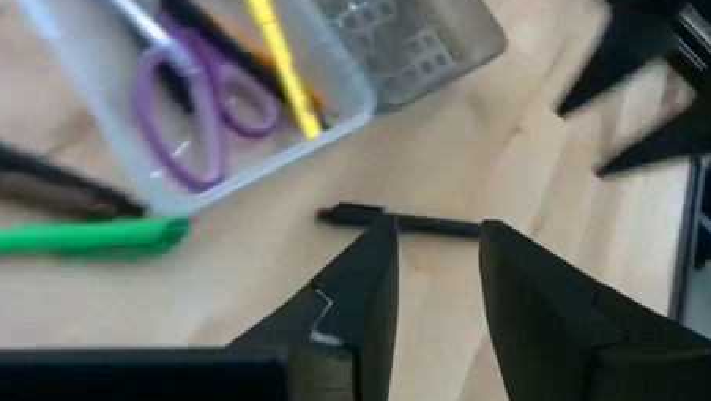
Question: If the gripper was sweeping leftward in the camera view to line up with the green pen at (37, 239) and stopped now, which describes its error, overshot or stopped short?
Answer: stopped short

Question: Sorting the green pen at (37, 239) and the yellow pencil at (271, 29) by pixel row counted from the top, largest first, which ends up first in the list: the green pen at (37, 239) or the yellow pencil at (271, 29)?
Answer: the green pen

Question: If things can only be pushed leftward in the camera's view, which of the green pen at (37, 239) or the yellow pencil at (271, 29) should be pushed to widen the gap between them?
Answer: the green pen

